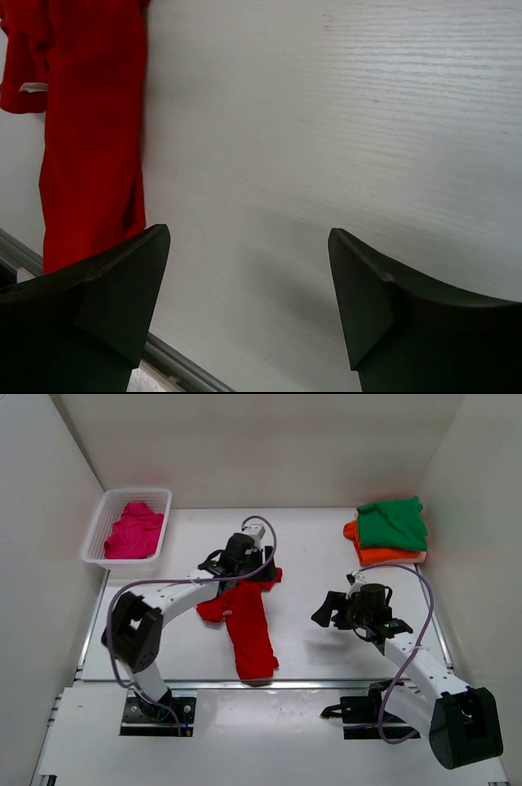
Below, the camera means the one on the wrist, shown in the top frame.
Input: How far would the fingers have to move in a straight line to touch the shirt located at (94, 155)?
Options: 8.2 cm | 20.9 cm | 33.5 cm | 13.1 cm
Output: 20.9 cm
